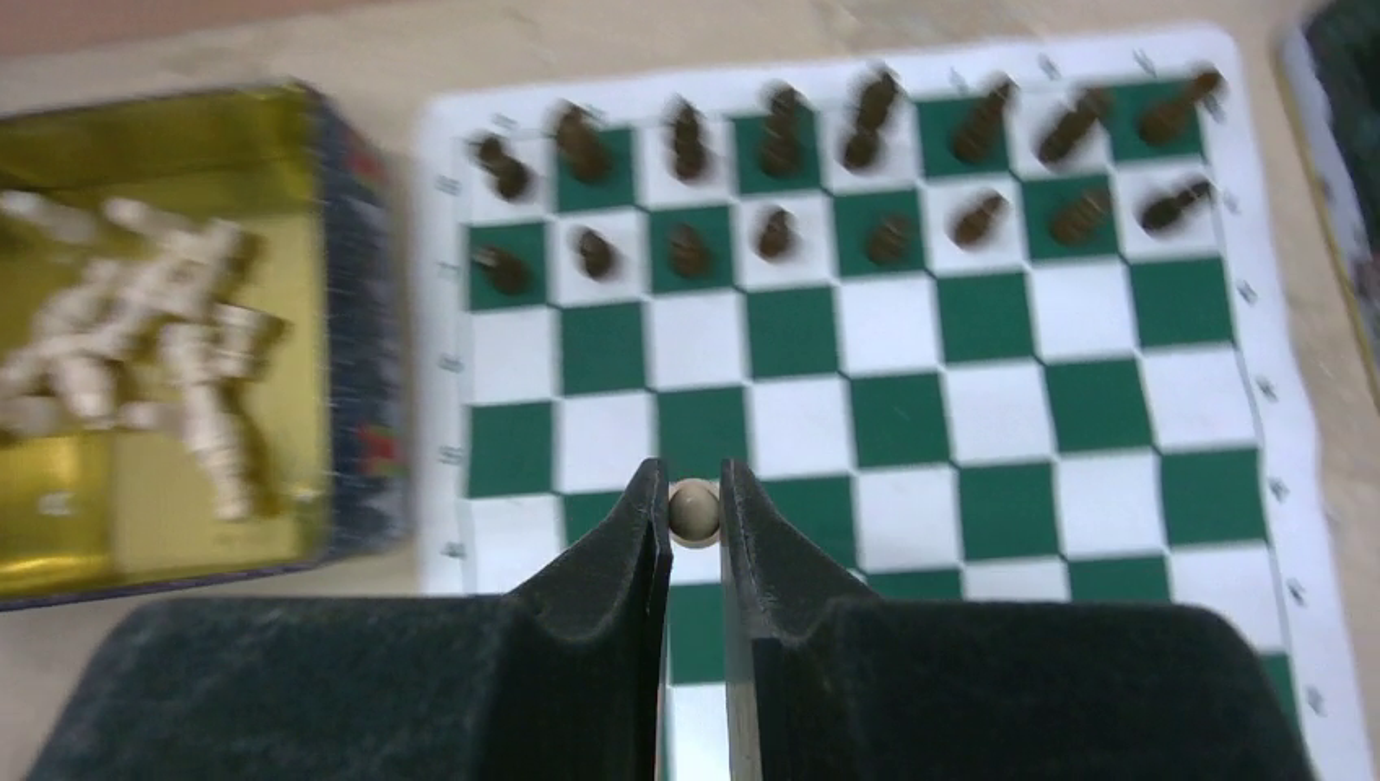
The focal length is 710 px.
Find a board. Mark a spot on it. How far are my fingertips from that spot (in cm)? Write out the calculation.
Where the fingertips would meet: at (695, 474), depth ≈ 15.0 cm
Board: at (1013, 414), depth ≈ 26.4 cm
Ahead = object depth − fingertip depth = 26.4 − 15.0 = 11.4 cm
Right of the fingertips ≈ 11.8 cm
Down from the fingertips ≈ -1.1 cm
Straight-line distance = √(ahead² + right² + down²) = √(11.4² + 11.8² + (-1.1)²) = 16.4 cm
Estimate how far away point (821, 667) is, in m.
0.040
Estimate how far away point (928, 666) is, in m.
0.032
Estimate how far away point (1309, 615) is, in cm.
24.9
